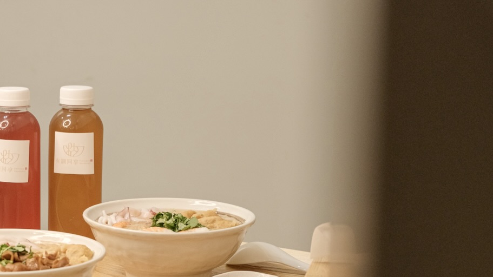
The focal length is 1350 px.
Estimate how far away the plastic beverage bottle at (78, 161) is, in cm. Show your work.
Opposite edges: (76, 85), (74, 233)
Real span across the line of sight: about 17.9 cm
Span in the image = sqrt((76 - 74)^2 + (233 - 85)^2) = 148 px
Depth = focal length * real span / span in the image = 1350 * 17.9 / 148 = 163.3 cm
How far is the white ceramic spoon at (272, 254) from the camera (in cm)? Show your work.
Opposite edges: (229, 258), (309, 266)
Real span across the line of sight: about 9.3 cm
Span in the image = sqrt((309 - 229)^2 + (266 - 258)^2) = 80 px
Depth = focal length * real span / span in the image = 1350 * 9.3 / 80 = 156.9 cm
